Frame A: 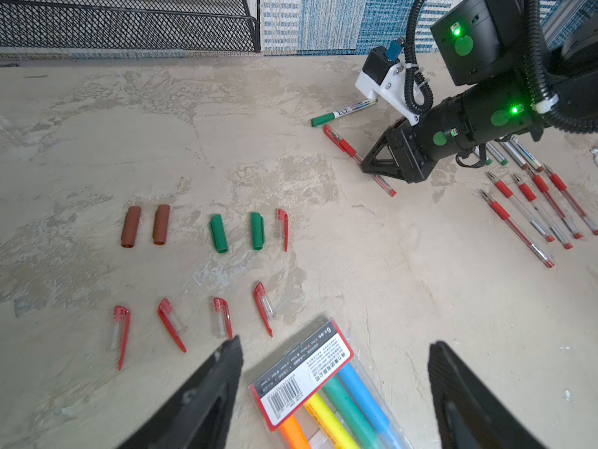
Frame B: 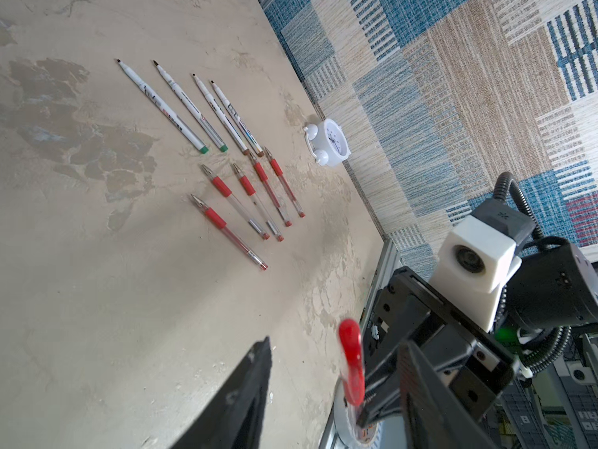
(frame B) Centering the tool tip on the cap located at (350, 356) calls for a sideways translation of 0.007 meters to the right.
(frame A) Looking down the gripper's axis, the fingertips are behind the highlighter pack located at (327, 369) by 0.096 meters.
